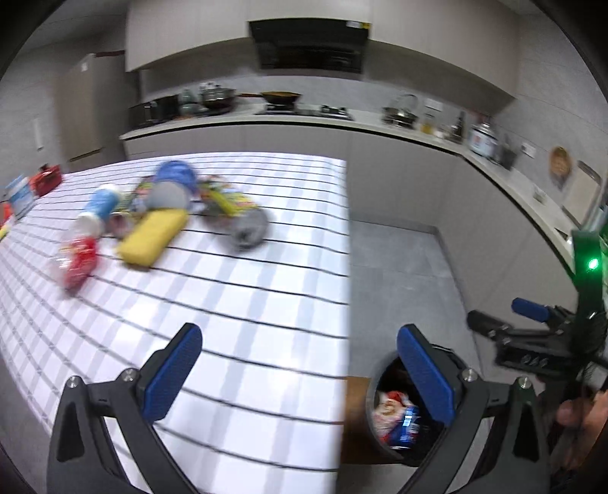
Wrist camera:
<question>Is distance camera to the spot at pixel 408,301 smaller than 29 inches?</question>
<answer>nope</answer>
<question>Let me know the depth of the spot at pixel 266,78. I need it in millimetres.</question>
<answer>1600 millimetres</answer>
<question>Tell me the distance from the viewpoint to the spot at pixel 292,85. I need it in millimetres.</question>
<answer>1626 millimetres</answer>
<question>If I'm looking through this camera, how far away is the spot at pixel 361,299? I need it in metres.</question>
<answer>1.301 metres</answer>
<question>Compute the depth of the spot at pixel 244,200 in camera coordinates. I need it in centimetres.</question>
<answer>25.3 centimetres</answer>
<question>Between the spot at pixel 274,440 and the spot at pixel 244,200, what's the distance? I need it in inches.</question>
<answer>9.3 inches</answer>
